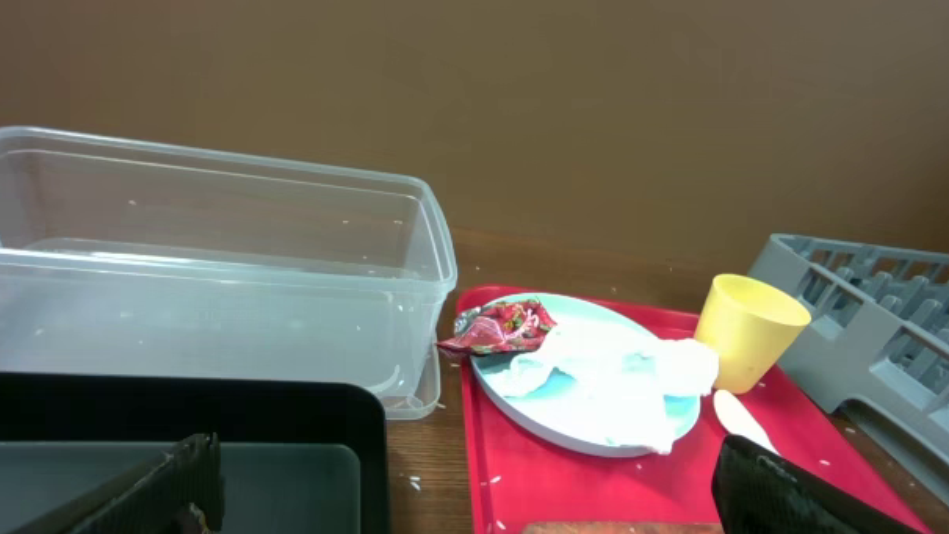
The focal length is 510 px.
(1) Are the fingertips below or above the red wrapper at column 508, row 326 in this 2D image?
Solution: Below.
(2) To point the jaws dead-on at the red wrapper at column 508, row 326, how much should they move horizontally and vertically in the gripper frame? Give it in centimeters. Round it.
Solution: 3cm to the right; 14cm down.
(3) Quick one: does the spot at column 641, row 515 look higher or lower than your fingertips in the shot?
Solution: Lower.
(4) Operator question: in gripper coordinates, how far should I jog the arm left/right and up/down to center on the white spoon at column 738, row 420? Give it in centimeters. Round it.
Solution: 20cm to the right; 19cm down.
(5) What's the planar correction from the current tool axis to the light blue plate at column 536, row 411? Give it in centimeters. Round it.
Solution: 4cm to the right; 17cm down.
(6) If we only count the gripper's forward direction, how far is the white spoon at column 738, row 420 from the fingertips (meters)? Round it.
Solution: Around 0.23m.
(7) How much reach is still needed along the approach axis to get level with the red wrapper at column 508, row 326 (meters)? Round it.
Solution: Around 0.28m.
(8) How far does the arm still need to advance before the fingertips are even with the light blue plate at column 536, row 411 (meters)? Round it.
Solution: Around 0.21m.
